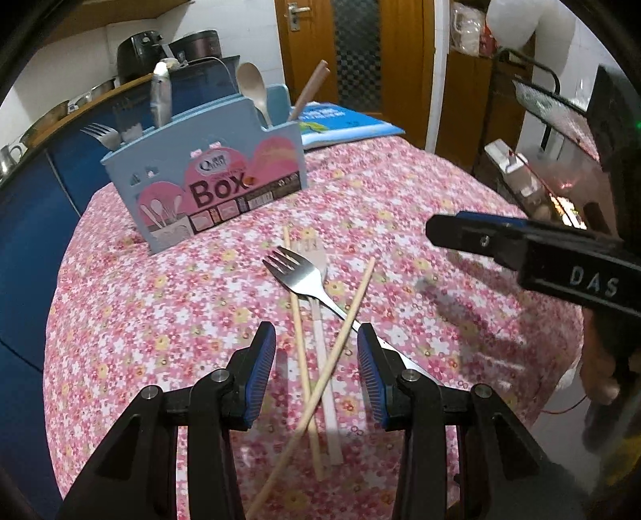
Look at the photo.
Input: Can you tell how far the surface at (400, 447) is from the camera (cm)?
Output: 9.8 centimetres
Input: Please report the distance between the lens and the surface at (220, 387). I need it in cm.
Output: 6.9 centimetres
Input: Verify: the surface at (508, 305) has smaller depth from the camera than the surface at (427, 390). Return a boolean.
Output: false
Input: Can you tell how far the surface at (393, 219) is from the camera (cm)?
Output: 21.4 centimetres
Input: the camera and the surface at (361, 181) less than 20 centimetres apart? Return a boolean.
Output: false
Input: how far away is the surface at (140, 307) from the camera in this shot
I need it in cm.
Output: 16.7 centimetres
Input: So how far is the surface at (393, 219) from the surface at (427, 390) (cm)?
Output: 17.3 centimetres
